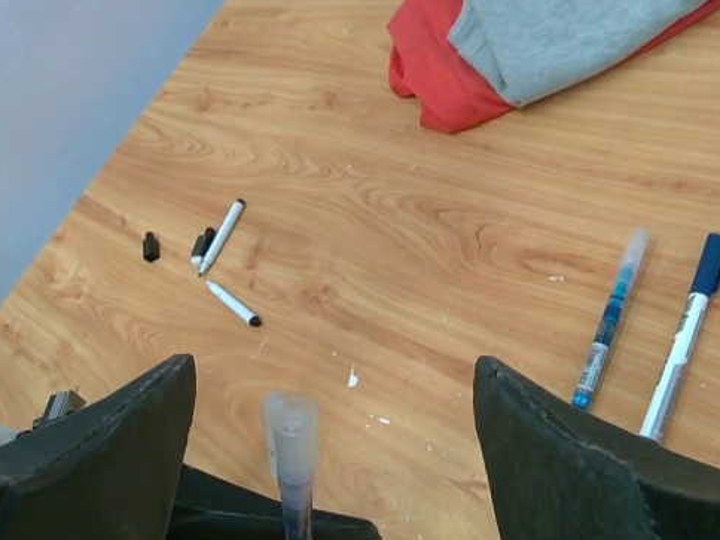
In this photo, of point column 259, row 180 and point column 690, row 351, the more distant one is point column 259, row 180.
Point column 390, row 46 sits fifty-nine centimetres from the camera.
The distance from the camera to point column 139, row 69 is seventy-eight centimetres.
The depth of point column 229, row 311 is fifty-one centimetres.
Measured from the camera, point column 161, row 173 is sixty-six centimetres away.
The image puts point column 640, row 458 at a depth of eight centimetres.
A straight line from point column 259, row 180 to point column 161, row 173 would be fifteen centimetres long.
